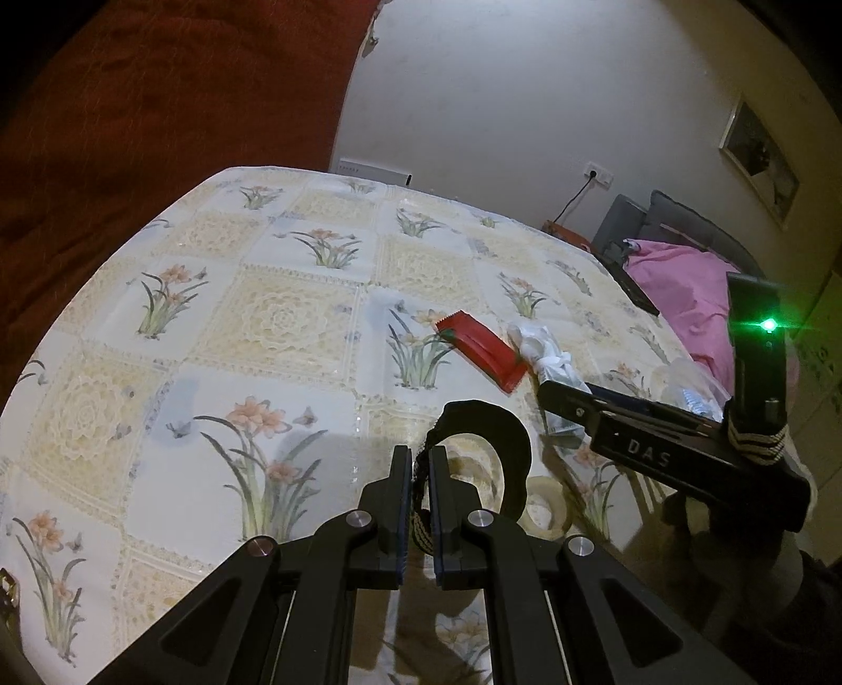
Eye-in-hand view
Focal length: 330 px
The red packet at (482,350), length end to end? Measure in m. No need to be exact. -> 0.07 m.
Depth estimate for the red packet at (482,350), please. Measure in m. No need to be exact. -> 0.23 m.
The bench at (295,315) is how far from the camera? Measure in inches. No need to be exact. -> 8 in.
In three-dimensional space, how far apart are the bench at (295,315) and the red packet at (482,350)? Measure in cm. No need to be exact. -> 13 cm.
